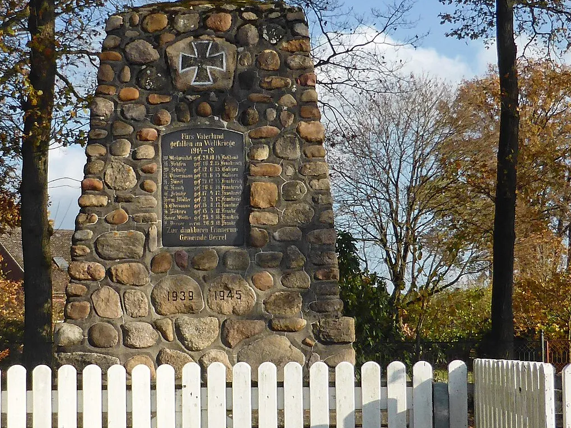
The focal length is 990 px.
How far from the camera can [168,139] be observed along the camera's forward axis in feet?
25.5

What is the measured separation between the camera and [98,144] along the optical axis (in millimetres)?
7704

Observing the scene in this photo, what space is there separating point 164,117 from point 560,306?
19262 mm

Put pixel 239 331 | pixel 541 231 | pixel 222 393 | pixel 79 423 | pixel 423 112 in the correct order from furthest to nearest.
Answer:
pixel 541 231
pixel 423 112
pixel 239 331
pixel 79 423
pixel 222 393

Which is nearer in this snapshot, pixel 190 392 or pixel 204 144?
pixel 190 392

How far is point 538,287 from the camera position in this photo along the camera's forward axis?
24.3 meters

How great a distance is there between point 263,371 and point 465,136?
23682 millimetres

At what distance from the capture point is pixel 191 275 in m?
7.57

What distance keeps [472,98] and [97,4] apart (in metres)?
14.4

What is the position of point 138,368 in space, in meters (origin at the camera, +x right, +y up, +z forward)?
(-0.74, -0.78, 4.89)

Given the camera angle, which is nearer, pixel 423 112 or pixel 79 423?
pixel 79 423

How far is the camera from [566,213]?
30.9 meters

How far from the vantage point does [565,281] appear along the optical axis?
82.4 ft

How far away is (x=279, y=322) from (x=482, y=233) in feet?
51.9

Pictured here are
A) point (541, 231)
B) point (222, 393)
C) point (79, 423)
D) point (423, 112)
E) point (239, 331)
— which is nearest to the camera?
point (222, 393)

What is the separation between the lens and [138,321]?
7.51 meters

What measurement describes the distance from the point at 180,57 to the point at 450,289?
22.0 metres

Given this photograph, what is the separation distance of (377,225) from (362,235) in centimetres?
42

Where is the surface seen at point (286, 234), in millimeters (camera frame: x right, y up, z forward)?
(5, -161, 7659)

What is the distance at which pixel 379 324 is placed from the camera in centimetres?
1478

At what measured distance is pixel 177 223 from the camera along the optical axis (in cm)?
767

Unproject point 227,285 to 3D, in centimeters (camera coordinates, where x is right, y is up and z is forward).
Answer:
(-45, -55, 757)
